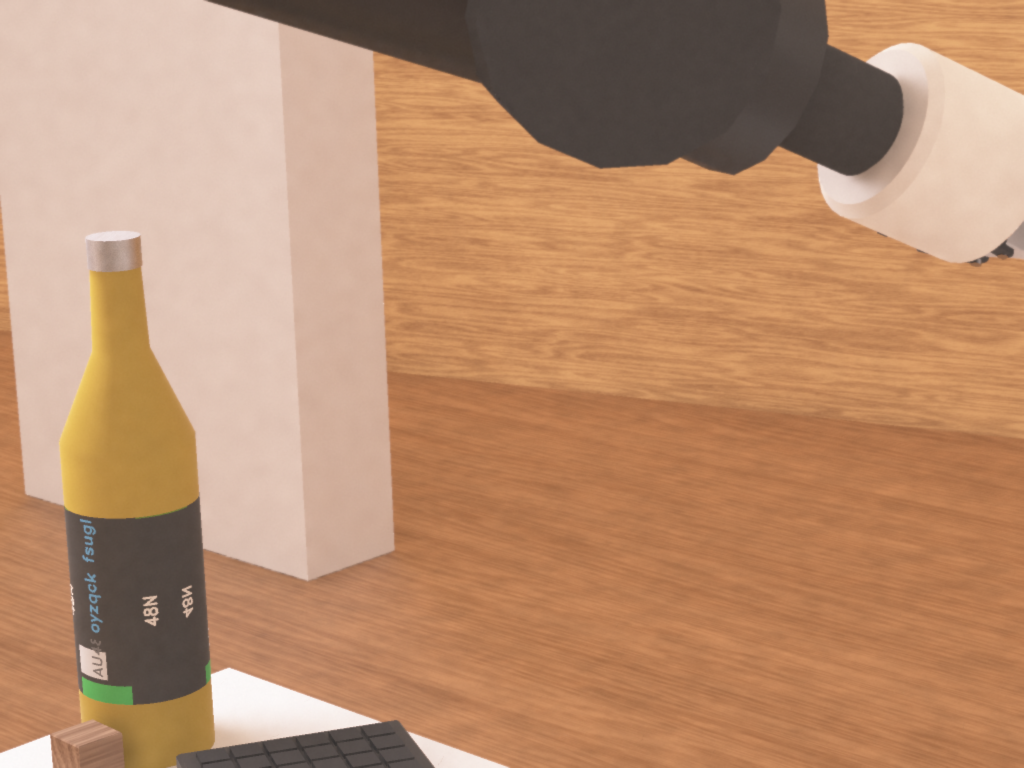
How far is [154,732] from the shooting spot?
131.3cm

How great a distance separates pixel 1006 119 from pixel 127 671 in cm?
65.2

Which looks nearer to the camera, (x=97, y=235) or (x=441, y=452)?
(x=97, y=235)

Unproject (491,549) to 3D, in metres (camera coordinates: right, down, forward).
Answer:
(-0.032, 0.259, 3.631)

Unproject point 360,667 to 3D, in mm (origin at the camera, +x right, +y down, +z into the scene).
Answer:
(-206, 386, 3158)

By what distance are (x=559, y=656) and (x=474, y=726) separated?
0.262 metres

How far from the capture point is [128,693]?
130.6cm

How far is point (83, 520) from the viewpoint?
1288 mm

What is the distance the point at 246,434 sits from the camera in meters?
3.531

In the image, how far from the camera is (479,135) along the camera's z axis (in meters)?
4.531

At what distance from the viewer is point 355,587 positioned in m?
3.476

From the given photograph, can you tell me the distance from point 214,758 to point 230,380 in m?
2.275

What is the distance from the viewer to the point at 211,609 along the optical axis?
11.156 ft

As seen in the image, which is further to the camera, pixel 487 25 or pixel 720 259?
pixel 720 259

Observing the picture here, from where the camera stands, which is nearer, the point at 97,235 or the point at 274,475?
the point at 97,235

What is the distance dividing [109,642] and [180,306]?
91.02 inches

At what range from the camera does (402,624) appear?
3.316m

